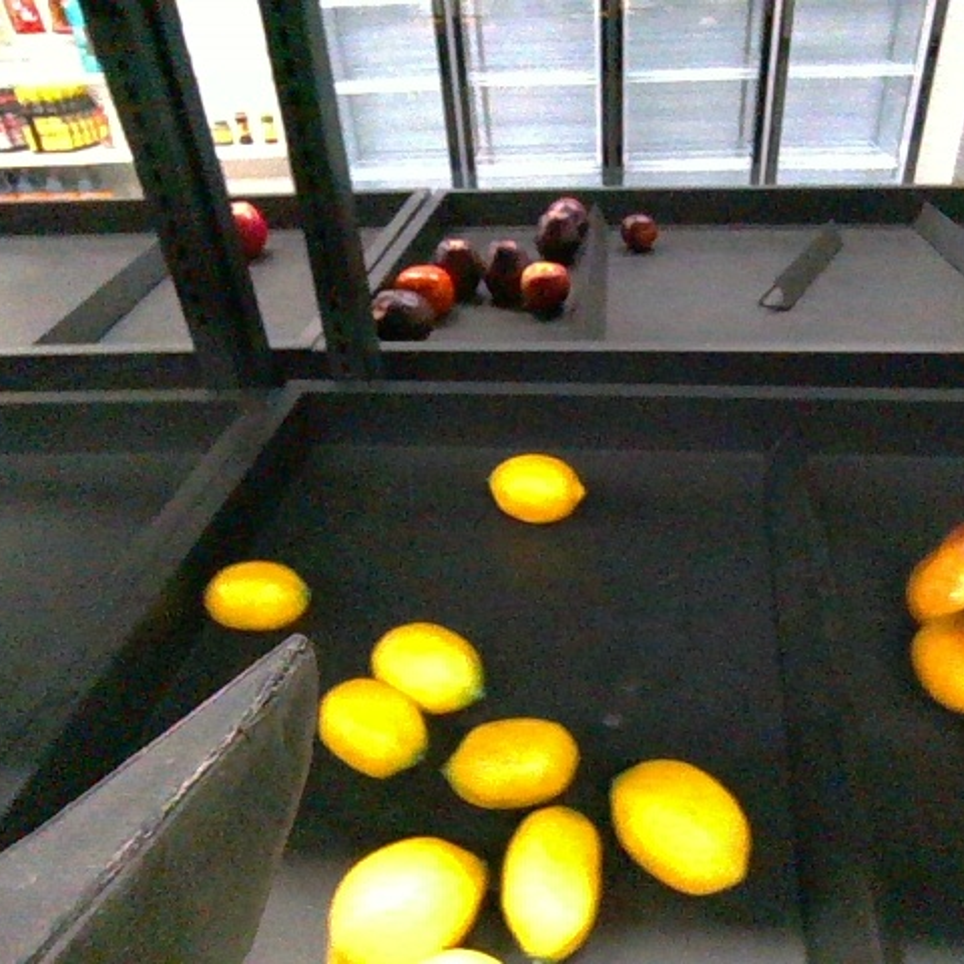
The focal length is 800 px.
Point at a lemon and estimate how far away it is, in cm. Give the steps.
Position in the image: (679, 822)
Opposite edges: (627, 771), (738, 881)
Apparent span = √((738 − 627)² + (881 − 771)²) = 156 px
Actual span ≈ 8.8 cm
Distance from the camera = focal length × actual span ÷ apparent span = 800 × 8.8 ÷ 156 = 45.1 cm
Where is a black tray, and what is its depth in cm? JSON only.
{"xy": [709, 617], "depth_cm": 68.0}
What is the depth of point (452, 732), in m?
0.584
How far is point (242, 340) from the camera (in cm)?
87.4
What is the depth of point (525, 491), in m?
0.768
